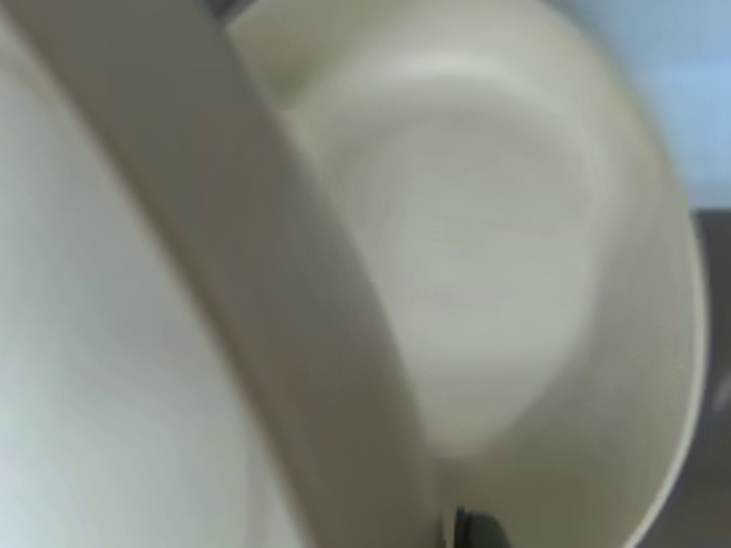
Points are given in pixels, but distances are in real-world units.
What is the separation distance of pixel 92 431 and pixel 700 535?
0.692ft

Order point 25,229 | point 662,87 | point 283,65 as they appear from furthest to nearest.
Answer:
point 283,65, point 662,87, point 25,229

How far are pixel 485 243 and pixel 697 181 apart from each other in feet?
0.23

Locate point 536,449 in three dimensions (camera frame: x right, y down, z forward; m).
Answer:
(0.055, 0.056, 0.278)

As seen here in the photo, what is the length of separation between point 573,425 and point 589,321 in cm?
3.3

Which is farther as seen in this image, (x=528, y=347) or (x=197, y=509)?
(x=528, y=347)

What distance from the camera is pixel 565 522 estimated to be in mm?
258

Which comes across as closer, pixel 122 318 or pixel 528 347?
pixel 122 318

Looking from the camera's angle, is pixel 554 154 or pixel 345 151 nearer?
pixel 554 154

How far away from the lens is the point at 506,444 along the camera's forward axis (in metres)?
0.29

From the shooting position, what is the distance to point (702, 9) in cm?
24.4

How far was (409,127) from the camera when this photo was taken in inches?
11.26

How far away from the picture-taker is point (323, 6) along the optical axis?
263 millimetres

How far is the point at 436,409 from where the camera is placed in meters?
0.30

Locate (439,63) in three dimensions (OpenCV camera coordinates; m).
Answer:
(0.024, -0.067, 0.273)

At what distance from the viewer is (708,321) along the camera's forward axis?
0.828 feet

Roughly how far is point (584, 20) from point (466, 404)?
0.13 metres

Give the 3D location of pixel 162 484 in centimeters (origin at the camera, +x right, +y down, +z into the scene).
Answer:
(-2.6, 2.7, 11.3)

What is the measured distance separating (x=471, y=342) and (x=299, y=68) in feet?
0.35

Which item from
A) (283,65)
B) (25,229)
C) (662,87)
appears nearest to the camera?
(25,229)

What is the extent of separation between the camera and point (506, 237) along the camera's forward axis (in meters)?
0.28

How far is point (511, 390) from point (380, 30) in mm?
123

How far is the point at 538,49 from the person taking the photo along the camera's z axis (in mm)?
261
